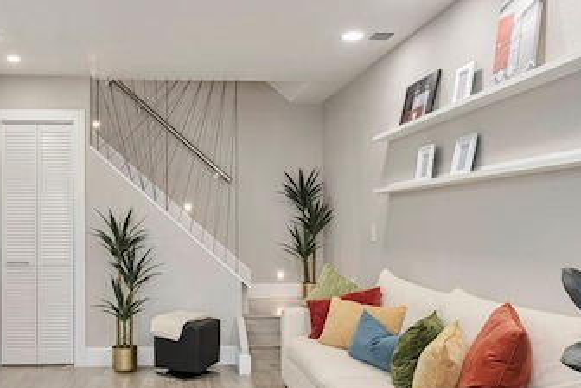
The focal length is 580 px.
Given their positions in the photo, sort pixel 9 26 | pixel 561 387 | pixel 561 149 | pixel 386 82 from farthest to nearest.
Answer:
1. pixel 386 82
2. pixel 9 26
3. pixel 561 149
4. pixel 561 387

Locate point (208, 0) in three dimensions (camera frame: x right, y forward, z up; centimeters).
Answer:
(-53, 362, 120)

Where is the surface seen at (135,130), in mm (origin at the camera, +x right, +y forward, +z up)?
(-1870, 6775, 760)

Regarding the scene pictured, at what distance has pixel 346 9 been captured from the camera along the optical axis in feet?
12.9

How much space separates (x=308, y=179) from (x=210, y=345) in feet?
7.98

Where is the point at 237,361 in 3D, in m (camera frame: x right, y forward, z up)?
(-0.52, 5.49, -1.60)

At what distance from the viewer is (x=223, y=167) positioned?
6.94 m

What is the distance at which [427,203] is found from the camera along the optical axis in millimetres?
4176

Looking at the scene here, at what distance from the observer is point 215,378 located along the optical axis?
507 centimetres

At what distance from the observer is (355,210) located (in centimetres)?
572

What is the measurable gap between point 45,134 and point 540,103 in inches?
166

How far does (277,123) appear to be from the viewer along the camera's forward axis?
276 inches

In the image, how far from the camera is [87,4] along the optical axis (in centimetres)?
357

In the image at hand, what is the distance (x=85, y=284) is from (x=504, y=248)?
3.73 meters

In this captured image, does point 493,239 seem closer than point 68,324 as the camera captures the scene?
Yes

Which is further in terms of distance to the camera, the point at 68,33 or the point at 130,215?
the point at 130,215

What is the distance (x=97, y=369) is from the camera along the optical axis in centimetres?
516

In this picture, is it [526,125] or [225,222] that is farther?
[225,222]

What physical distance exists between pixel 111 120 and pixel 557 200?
516cm

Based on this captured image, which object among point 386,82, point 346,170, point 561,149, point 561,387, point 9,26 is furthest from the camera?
point 346,170

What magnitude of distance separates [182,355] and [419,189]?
2.48m

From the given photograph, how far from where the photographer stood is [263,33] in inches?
170

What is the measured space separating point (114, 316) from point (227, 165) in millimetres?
2389
